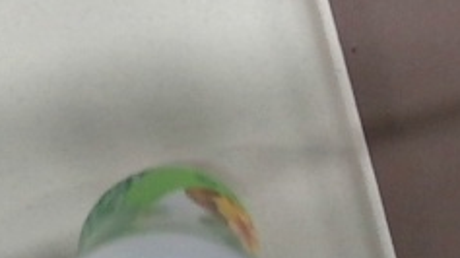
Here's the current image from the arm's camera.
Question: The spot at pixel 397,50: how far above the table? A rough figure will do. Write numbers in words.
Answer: zero inches

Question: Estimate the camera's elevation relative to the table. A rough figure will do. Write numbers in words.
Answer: nine inches

